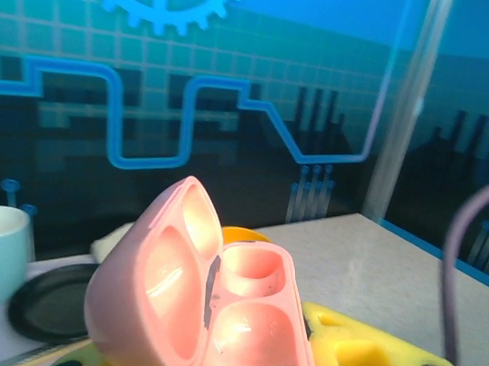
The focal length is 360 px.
**Between the pink charging case near 219,315 and the surface at 421,65, which is nearer the lens?
[A] the pink charging case near 219,315
[B] the surface at 421,65**
A

**Check whether the distance from the camera to the surface at 248,223 is below 1000 mm.
[A] No
[B] Yes**
B

**Let me know the depth of the surface at 128,94.
[A] 521 mm
[B] 70 mm
[C] 137 mm
[D] 267 mm**
A

**Say whether the surface at 255,191 is located less than 310 mm from the camera that shot this.
[A] Yes
[B] No**
B

**Tell me how far into the scene the surface at 386,356 sits, measured from the camera.
[A] 41 mm
[B] 63 mm
[C] 26 mm**
B

**In the actual world, the pink charging case near 219,315 is how far from the surface at 465,261?
[A] 3569 mm
[B] 861 mm
[C] 2221 mm
[D] 1383 mm**
B

**Estimate the distance between the camera and the surface at 465,261.
[A] 479 mm
[B] 762 mm**
B

**Quick one: depth of the surface at 281,245?
[A] 696 mm
[B] 349 mm**
A

